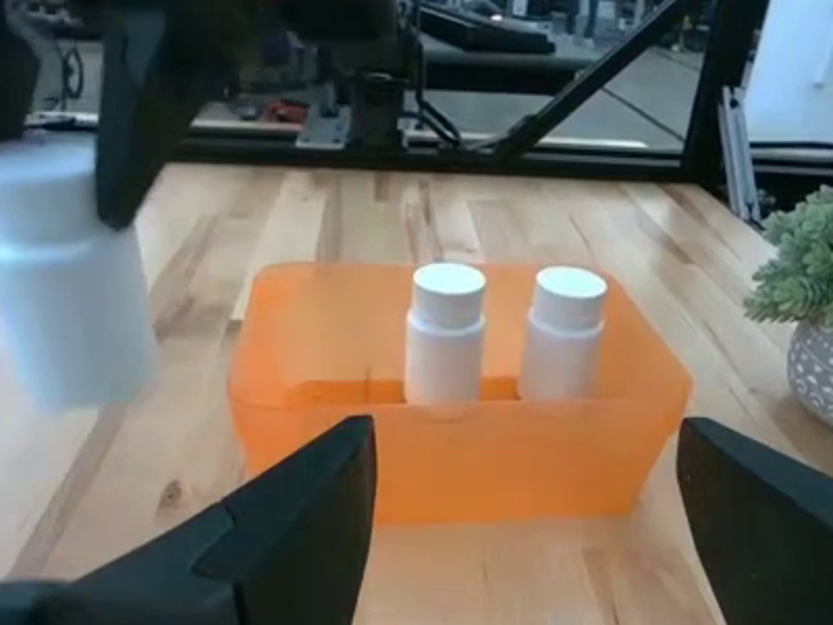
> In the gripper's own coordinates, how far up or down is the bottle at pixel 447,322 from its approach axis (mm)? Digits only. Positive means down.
48
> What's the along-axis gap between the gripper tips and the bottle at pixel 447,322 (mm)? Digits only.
197
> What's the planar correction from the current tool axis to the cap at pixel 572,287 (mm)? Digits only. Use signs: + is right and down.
[38, 35]
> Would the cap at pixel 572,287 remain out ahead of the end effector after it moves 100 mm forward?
yes
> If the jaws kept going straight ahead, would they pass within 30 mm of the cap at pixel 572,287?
no
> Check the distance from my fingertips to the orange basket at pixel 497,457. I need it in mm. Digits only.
160
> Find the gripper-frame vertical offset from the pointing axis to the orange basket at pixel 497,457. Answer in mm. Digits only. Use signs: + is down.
83
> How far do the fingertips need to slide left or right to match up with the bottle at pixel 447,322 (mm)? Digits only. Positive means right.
-21
